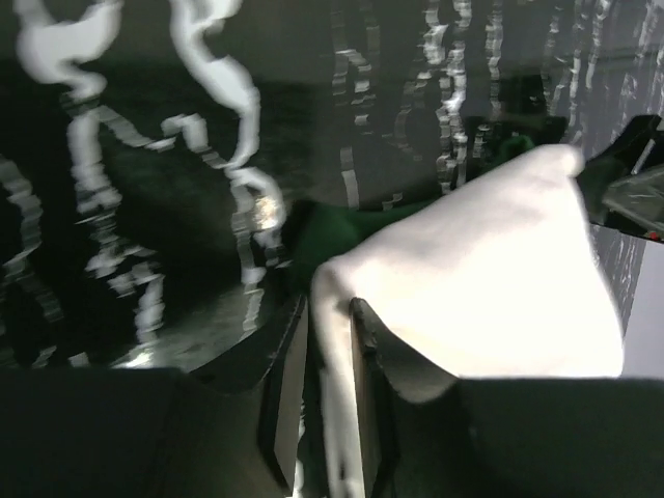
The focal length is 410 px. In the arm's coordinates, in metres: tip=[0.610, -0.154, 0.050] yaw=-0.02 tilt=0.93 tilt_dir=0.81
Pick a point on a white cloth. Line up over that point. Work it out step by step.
White cloth: pixel (488, 280)
Going straight down, the gripper lands at: (283, 286)
Error right in the picture ≈ 0.105 m
Error up in the picture ≈ -0.009 m
Picture right, in the arm's axes = (cos(yaw), sin(yaw)) = (cos(-0.02), sin(-0.02)) = (1.000, -0.020)
Picture up, in the arm's axes = (-sin(yaw), cos(yaw)) = (0.020, 1.000)
Move = error right × picture right + error up × picture up = 0.105 × (1.000, -0.020) + (-0.009) × (0.020, 1.000) = (0.105, -0.011) m
New position = tip + move = (0.610, -0.154) + (0.105, -0.011) = (0.715, -0.165) m
Length of the move = √(0.105² + (-0.011)²) = 0.106 m
Lined up before the move (within 0.02 m)? 0.106 ≥ 0.02, so no
